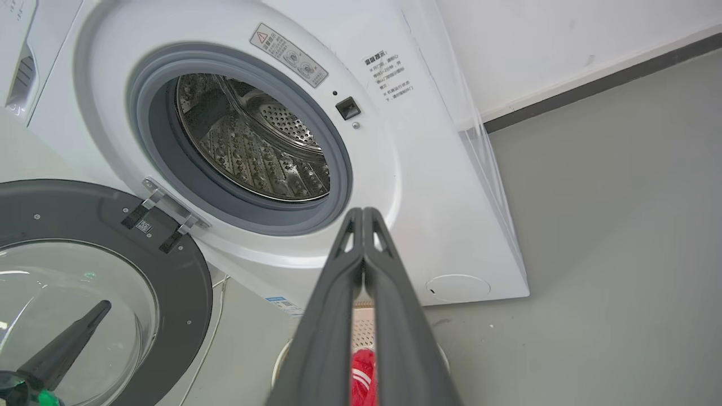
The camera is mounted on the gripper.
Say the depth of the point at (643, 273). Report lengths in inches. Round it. 18 inches
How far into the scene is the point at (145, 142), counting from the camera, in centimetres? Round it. 42 centimetres
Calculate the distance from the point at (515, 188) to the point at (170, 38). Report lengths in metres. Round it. 0.77 metres
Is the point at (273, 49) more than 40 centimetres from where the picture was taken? no
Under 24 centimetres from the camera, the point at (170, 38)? no
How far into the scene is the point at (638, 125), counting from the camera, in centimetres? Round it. 63 centimetres
